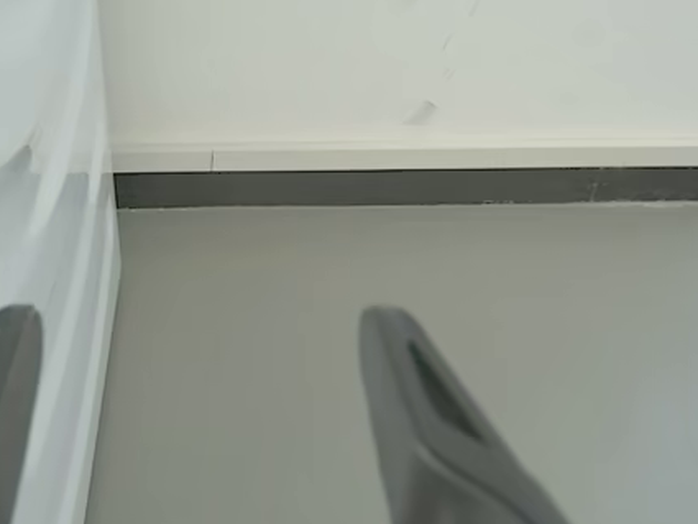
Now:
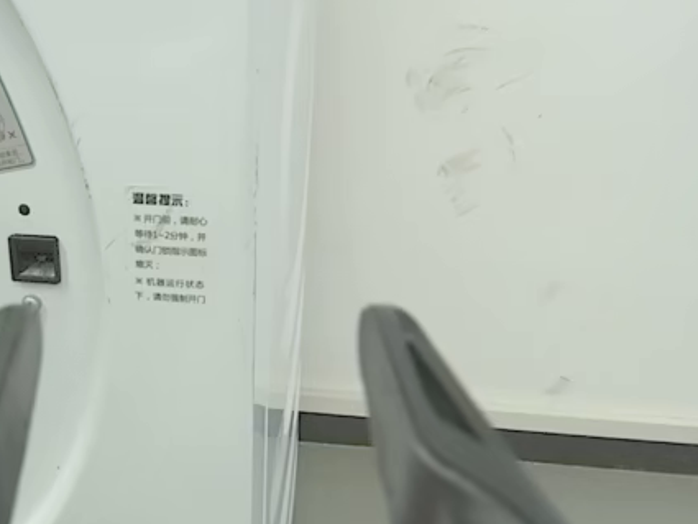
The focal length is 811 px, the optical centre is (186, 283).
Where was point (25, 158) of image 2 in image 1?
out of view
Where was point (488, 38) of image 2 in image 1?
out of view
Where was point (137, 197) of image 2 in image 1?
out of view
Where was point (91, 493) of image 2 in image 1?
out of view
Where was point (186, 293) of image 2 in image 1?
out of view
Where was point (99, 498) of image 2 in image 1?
out of view
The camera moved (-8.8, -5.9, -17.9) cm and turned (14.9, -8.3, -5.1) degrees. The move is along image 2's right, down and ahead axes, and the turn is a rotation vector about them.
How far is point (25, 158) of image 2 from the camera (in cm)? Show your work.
In image 1: out of view, so can't triangulate
Depth by eye ≈ 34.2 cm
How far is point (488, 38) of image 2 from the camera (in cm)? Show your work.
In image 1: out of view, so can't triangulate
Depth by eye ≈ 83.8 cm
